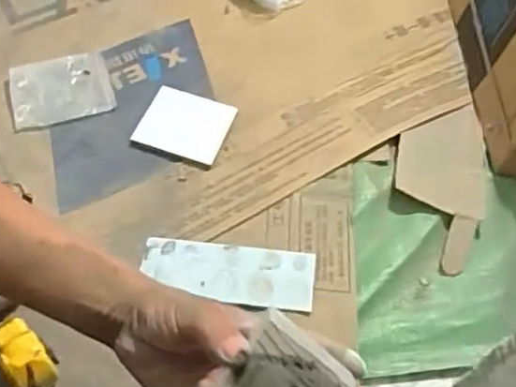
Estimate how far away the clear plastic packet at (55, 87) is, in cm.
81.0
